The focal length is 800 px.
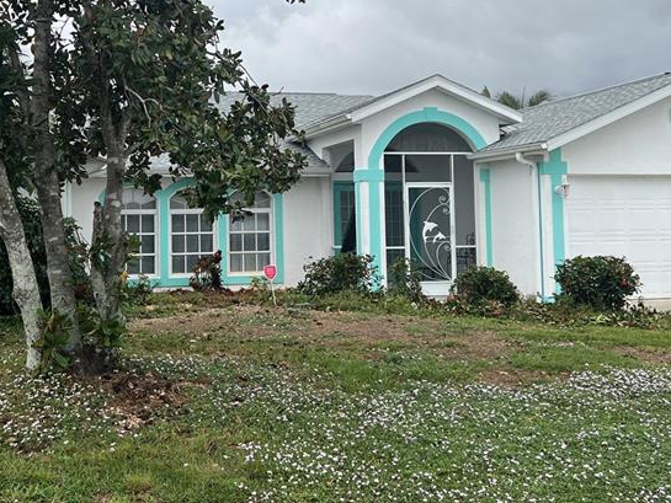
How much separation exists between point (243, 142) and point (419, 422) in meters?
2.71

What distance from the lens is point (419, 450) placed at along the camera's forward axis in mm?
6060

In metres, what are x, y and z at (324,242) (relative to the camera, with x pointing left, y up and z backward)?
(0.25, 0.20, -17.07)

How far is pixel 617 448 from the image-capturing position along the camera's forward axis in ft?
20.7

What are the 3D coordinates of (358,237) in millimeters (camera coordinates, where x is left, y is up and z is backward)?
(-429, 278, -15425)

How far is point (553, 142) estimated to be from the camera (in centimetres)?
1459

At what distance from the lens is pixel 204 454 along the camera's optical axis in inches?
229

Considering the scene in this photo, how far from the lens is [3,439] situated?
232 inches

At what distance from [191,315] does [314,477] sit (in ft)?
24.6

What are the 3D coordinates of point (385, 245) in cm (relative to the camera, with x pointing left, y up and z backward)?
(-99, 15, -1619)

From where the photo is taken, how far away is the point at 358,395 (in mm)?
7531

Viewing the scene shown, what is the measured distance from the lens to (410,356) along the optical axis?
30.9 ft

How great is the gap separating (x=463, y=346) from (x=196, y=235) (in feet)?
25.6

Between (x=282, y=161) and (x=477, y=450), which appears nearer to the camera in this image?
(x=477, y=450)

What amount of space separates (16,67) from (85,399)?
294 cm

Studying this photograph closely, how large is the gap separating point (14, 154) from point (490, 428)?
494 centimetres

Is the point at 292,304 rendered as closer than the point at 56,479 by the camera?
No

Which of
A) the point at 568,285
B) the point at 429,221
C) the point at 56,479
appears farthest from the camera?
the point at 429,221

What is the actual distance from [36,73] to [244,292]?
29.0 feet

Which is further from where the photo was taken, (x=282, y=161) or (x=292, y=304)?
(x=292, y=304)

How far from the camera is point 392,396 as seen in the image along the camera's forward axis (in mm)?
7501

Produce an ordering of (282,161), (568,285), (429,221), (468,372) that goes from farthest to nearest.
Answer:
(429,221) > (568,285) > (468,372) > (282,161)

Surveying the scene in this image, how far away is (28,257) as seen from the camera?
6973 mm
